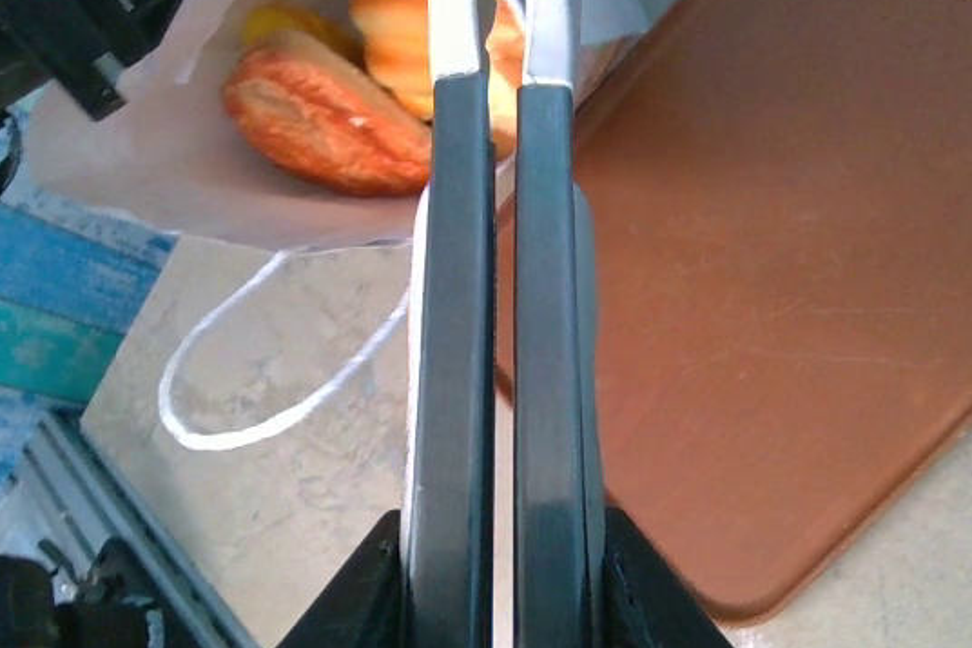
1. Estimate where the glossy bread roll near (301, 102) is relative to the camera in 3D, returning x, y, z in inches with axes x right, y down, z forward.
(-3.7, -3.8, 13.6)
